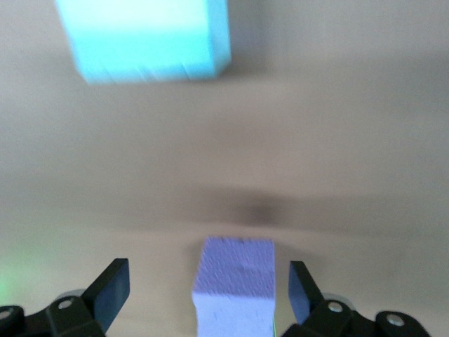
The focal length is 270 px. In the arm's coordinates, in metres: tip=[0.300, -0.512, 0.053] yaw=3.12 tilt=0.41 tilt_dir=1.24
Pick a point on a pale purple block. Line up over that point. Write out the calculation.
Pale purple block: pixel (234, 284)
Where the gripper would land: (223, 214)
Error right in the picture ≈ 0.013 m
Error up in the picture ≈ -0.020 m
Picture right, in the arm's axes = (cos(yaw), sin(yaw)) = (cos(3.12), sin(3.12)) = (-1.000, 0.022)
Picture up, in the arm's axes = (-sin(yaw), cos(yaw)) = (-0.022, -1.000)
Move = error right × picture right + error up × picture up = 0.013 × (-1.000, 0.022) + (-0.020) × (-0.022, -1.000) = (-0.013, 0.020) m
Target = tip + move = (0.300, -0.512) + (-0.013, 0.020) = (0.287, -0.492) m
Distance to move = √((-0.013)² + 0.020²) = 0.024 m
Lined up before moving (within 0.02 m)? 0.024 ≥ 0.02, so no
